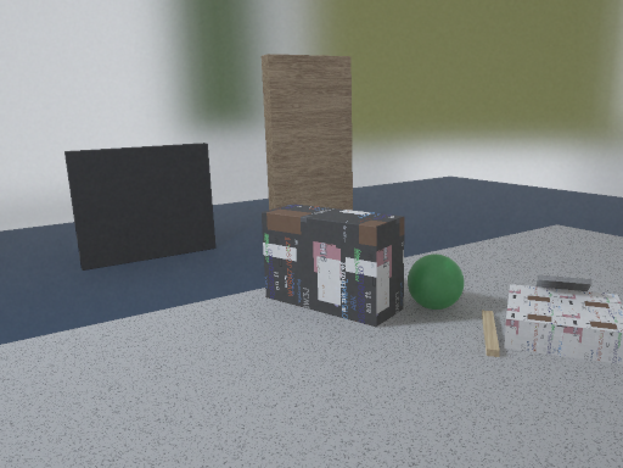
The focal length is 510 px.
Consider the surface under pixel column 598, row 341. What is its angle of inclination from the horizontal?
About 90 degrees.

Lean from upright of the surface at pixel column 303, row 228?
About 0 degrees.

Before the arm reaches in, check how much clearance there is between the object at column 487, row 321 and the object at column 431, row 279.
About 2.9 centimetres.

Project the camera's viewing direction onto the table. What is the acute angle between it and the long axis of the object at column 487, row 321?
About 16 degrees.

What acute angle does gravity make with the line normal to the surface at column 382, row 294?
About 90 degrees.

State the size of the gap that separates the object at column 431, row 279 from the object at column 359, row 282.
About 0.6 centimetres.

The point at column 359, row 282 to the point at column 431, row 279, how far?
About 8.4 centimetres.

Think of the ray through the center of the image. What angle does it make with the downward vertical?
About 76 degrees.

